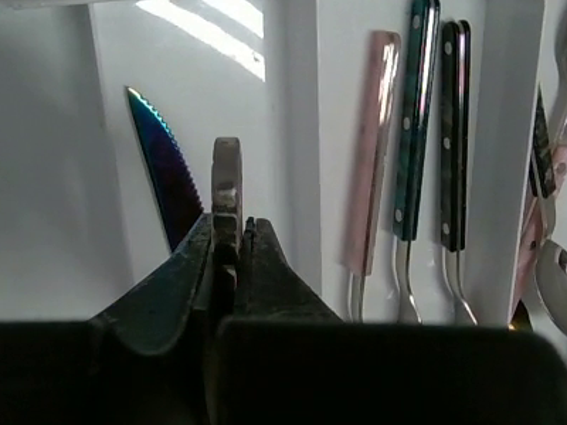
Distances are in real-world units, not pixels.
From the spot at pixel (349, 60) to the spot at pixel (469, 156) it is 8.7 cm.
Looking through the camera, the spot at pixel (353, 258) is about 28.5 cm away.
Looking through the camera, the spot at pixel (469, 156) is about 28.7 cm away.
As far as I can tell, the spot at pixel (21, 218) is 21.9 cm from the camera.
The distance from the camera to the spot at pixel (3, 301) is 22.9 cm.
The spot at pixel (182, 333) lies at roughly 7.3 cm from the camera.
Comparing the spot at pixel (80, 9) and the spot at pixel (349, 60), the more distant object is the spot at pixel (349, 60).
